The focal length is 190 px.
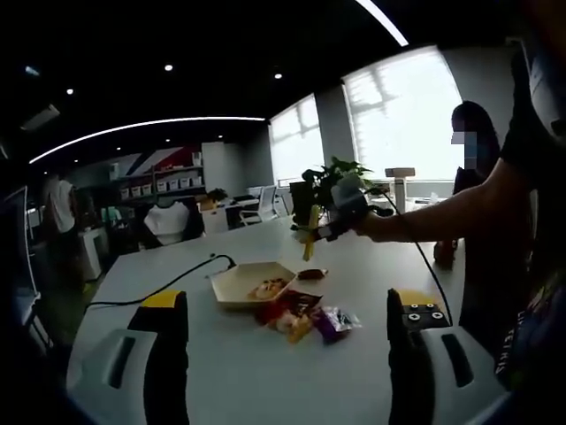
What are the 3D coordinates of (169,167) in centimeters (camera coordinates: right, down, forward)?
(-314.9, -111.1, 407.1)

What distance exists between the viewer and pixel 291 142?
365.4 cm

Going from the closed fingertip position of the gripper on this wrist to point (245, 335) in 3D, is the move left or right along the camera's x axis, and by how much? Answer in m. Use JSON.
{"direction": "left", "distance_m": 0.074}

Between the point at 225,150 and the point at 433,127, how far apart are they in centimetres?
489.6

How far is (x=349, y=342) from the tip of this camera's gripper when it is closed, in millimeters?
210

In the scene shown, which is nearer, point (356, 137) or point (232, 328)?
point (232, 328)

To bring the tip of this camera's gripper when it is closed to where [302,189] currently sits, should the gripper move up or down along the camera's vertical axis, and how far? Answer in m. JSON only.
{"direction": "up", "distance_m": 0.175}

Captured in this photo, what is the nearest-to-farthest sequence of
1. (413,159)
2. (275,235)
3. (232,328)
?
(232,328) < (275,235) < (413,159)

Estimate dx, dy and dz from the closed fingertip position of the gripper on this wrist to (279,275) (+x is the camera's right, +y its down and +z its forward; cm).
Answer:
(-2.1, 12.1, 34.1)

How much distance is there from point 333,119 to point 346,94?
482 mm

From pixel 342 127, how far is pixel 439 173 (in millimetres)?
1563

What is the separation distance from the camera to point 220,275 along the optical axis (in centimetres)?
45.3

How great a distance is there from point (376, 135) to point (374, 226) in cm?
233.4

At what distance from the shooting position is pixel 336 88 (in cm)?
243.7

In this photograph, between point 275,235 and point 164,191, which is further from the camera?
point 164,191

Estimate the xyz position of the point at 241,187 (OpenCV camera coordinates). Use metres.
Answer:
(-1.345, -0.650, 5.160)

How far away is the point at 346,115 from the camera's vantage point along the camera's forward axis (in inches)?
96.36

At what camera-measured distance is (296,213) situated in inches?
47.16

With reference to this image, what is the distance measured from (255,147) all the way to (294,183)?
3.993 meters

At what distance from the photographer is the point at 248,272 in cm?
50.1

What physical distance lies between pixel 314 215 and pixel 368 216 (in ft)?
0.428

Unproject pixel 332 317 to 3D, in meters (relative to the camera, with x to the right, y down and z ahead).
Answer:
(0.074, 0.185, 0.277)

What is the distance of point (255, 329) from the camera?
283mm

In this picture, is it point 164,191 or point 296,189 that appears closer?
point 296,189

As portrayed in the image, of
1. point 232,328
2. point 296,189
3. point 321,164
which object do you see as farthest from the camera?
point 321,164

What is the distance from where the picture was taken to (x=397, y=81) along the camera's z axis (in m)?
1.660

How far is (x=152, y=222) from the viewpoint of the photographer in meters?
0.914
